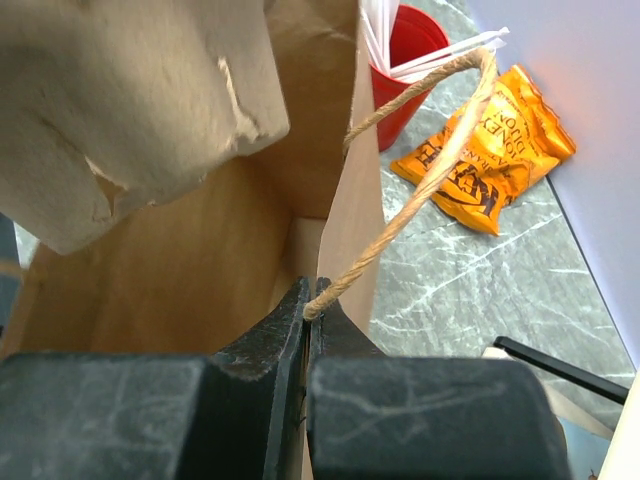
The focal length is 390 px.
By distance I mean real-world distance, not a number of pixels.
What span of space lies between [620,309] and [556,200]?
0.178 m

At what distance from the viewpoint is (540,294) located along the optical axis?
1.782 ft

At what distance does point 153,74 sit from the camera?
7.7cm

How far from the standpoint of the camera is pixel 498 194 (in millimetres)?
534

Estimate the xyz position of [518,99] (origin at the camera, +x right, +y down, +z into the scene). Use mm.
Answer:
(288, -208, 587)

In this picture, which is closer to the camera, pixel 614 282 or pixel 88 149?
pixel 88 149

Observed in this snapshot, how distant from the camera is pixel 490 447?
2.9 cm

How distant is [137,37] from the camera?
0.240 ft

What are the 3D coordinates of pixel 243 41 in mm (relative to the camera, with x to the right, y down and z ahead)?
(-22, -52, 103)

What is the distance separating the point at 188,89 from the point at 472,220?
489 mm

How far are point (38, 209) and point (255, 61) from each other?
0.214 ft

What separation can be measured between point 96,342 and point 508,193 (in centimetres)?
52.4

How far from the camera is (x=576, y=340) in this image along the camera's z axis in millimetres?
535

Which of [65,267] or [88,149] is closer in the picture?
[88,149]

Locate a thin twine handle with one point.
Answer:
(446, 162)

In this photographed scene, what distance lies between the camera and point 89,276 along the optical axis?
0.190 m

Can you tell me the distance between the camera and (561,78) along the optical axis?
552 mm

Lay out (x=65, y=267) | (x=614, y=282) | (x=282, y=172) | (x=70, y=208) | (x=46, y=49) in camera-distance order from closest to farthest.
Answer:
(x=46, y=49), (x=70, y=208), (x=65, y=267), (x=282, y=172), (x=614, y=282)
